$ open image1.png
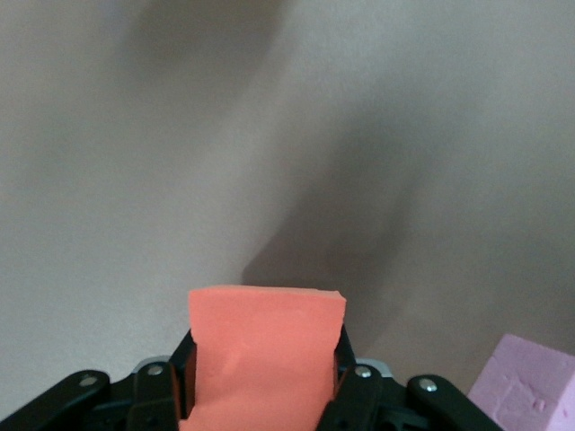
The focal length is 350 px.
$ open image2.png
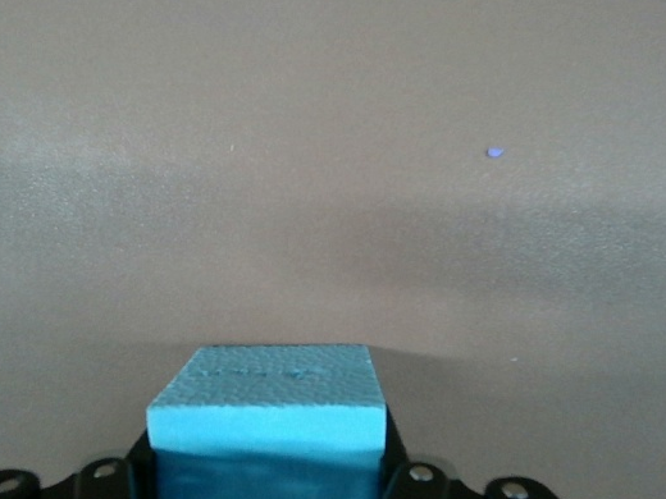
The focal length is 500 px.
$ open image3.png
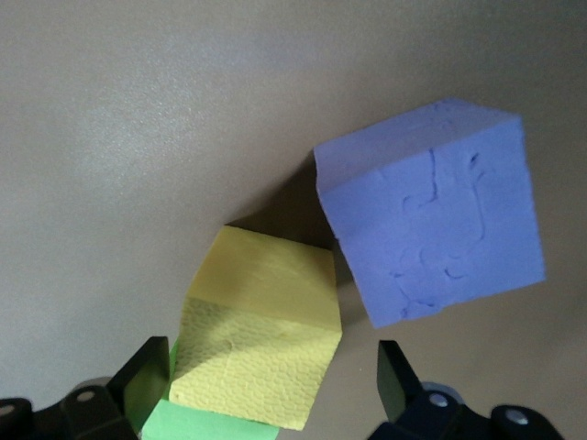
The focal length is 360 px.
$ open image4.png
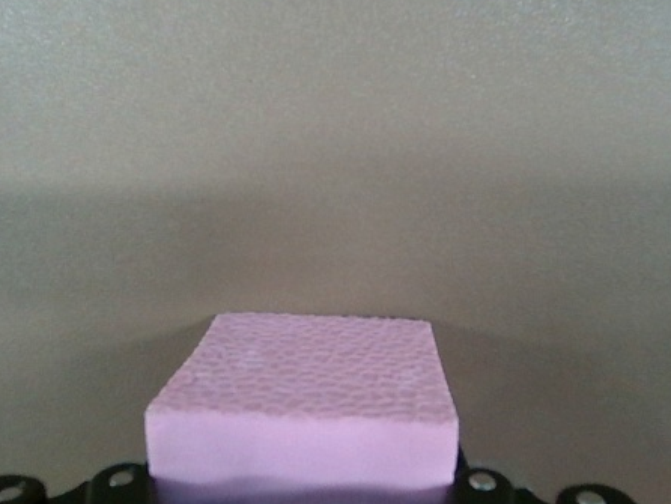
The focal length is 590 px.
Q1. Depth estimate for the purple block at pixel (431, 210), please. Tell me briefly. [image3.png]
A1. I'd say 0.110m.

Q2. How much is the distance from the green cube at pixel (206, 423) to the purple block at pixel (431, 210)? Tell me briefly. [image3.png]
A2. That's roughly 0.134m.

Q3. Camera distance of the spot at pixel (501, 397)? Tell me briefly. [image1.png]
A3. Somewhere near 0.172m.

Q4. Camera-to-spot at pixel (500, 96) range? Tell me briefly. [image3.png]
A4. The depth is 0.150m.

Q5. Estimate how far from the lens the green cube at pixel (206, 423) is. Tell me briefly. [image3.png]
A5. Roughly 0.158m from the viewpoint.

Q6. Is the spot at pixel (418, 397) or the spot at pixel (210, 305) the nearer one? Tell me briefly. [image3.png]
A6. Looks like the spot at pixel (418, 397).

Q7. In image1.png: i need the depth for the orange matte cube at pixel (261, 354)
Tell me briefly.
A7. It's 0.128m away.

